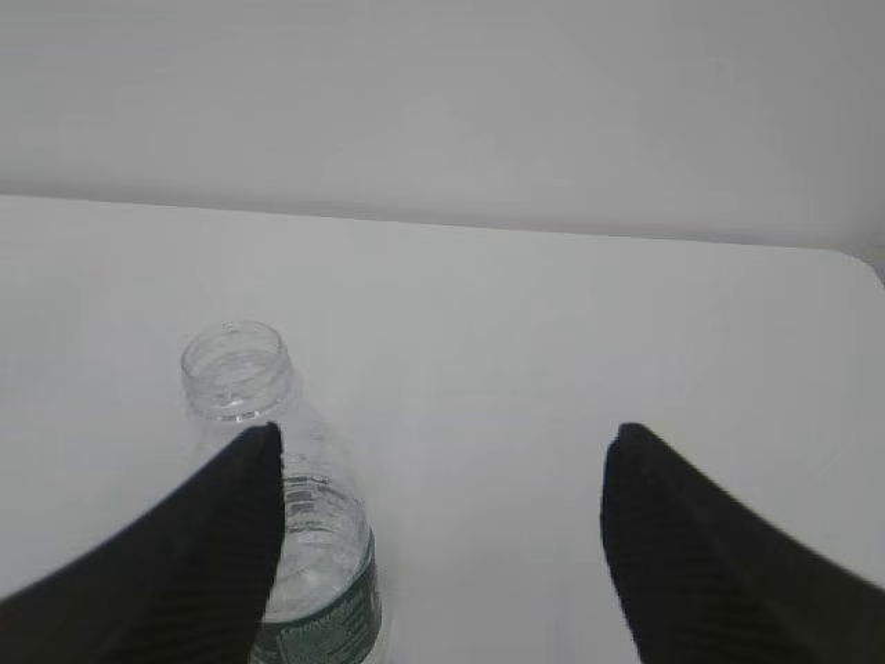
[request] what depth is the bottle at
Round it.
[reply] about 20 cm
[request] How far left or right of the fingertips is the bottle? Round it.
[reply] left: 6 cm
